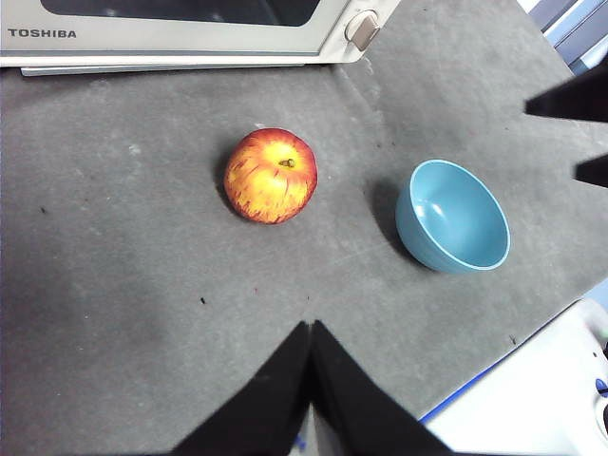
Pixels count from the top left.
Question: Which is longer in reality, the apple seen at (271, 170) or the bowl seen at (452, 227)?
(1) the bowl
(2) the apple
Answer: (1) the bowl

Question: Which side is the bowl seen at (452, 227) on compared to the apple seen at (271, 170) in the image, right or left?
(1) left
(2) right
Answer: (2) right

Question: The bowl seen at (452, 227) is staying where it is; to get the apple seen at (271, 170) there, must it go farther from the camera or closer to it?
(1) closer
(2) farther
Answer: (2) farther

